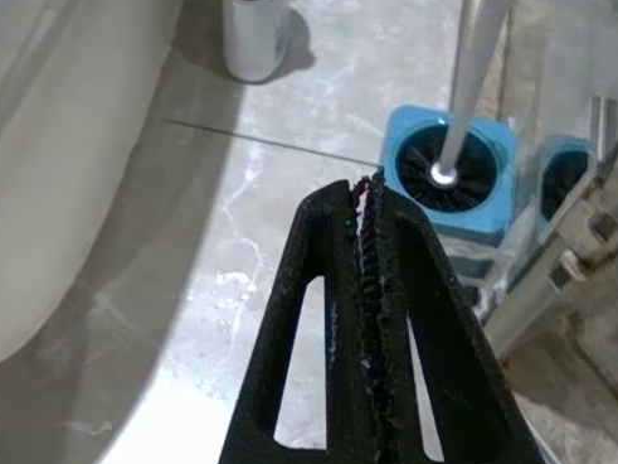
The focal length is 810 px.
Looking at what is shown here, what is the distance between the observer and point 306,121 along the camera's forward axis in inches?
31.45

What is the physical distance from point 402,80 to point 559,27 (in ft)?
0.54

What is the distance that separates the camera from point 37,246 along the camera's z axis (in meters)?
0.63

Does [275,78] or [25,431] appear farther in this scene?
[275,78]

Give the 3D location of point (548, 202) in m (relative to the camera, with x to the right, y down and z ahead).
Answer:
(0.145, -0.018, 0.506)

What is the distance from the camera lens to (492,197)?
23.26 inches

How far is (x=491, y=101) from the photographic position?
0.77m

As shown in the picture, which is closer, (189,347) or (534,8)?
(189,347)

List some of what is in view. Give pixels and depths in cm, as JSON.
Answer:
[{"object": "pale marble floor", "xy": [121, 449], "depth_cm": 65.6}]

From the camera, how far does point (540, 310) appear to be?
1.731ft

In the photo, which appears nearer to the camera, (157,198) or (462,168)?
(462,168)

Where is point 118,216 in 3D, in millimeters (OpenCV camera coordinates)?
(-174, -14, 737)

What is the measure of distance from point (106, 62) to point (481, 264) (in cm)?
33.6

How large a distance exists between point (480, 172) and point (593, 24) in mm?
323

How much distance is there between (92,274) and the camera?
0.71m

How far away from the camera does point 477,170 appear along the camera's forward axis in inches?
24.23

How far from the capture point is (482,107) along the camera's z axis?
2.500 ft

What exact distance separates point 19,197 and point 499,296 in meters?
0.35
